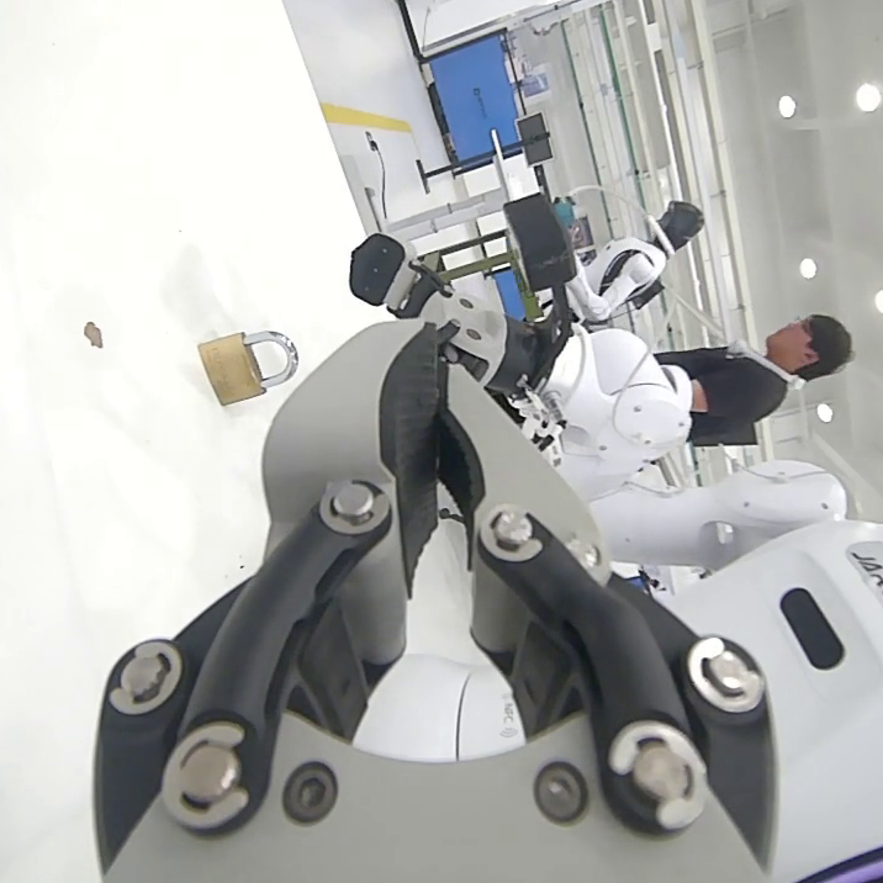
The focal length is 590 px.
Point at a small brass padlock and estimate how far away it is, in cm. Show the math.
Pixel: (232, 369)
Edges: (241, 333), (261, 392)
Apparent span = sqrt((261 - 241)^2 + (392 - 333)^2) = 62 px
Physical span ≈ 4.2 cm
Depth = focal length * physical span / apparent span = 590 * 4.2 / 62 = 40.0 cm
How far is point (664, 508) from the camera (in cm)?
66.7
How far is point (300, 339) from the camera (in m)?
0.552
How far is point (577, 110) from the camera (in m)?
5.768
